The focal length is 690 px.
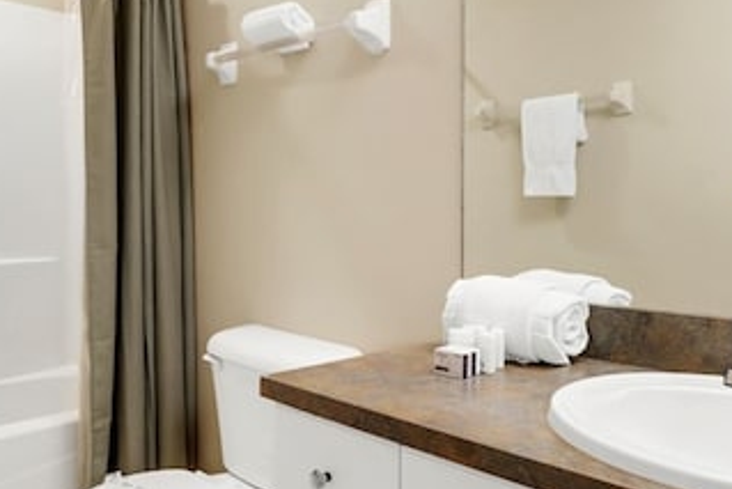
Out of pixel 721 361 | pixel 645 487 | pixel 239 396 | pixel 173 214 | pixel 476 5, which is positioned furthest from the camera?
pixel 173 214

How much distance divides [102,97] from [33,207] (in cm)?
93

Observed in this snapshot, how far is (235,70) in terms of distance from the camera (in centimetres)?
211

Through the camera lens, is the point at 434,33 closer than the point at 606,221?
No

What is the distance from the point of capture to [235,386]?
1.83 meters

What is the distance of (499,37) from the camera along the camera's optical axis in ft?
4.83

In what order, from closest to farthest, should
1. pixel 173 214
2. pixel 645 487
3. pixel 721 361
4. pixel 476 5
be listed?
pixel 645 487
pixel 721 361
pixel 476 5
pixel 173 214

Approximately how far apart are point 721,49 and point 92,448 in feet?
6.15

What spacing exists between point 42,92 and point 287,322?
61.2 inches

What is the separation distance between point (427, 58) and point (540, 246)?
51cm

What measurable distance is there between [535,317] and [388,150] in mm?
624

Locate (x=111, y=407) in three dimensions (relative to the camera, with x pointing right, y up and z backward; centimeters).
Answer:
(-78, -50, -205)

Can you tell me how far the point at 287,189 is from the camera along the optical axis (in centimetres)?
197

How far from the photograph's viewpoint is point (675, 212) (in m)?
1.26

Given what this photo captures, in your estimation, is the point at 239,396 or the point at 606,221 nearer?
the point at 606,221

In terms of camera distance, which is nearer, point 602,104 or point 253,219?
point 602,104

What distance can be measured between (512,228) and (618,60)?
0.37 metres

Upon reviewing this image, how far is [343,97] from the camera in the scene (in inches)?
71.0

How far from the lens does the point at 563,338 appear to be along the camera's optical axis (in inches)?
49.9

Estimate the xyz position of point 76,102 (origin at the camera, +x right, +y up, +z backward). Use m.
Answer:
(-0.87, 0.43, -2.03)

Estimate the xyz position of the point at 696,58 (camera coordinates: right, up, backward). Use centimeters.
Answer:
(55, 31, -123)

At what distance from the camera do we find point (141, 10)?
211 cm

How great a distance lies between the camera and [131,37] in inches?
82.1
